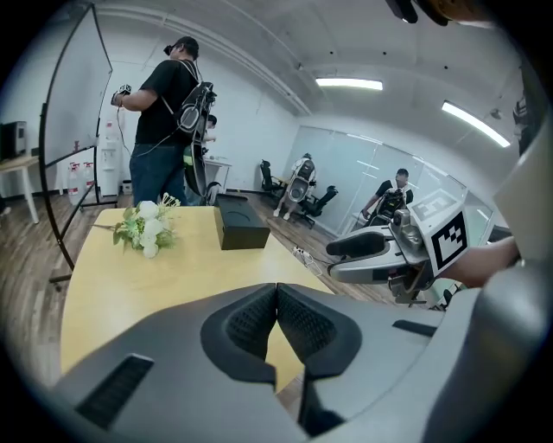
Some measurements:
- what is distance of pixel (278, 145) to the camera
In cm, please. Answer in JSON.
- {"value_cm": 369}
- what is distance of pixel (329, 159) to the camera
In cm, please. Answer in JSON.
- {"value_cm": 318}
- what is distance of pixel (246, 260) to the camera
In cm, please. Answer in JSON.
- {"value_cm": 36}
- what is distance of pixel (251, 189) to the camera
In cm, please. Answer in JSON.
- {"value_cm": 389}
